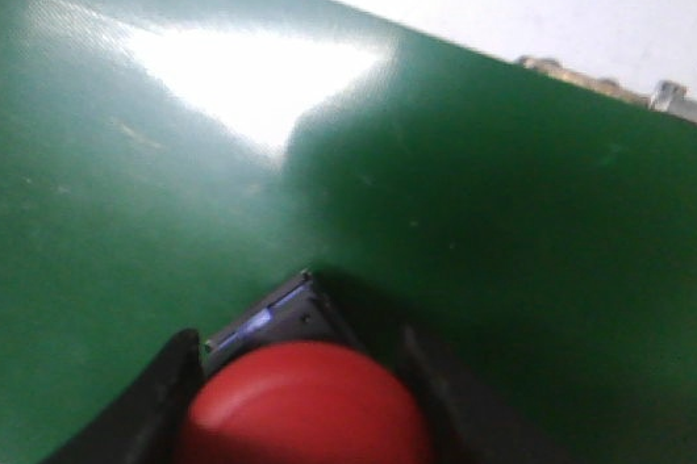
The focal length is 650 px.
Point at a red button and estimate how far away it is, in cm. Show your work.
Position in the image: (304, 437)
Endpoints: (179, 437), (429, 437)
Size in the image = 429 - 179 = 250 px
Actual size ≈ 3.4 cm
Depth = focal length × actual size / size in the image = 650 × 3.4 / 250 = 8.8 cm
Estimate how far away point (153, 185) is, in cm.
17.3
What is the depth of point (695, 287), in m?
0.16
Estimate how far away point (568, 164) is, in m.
0.16
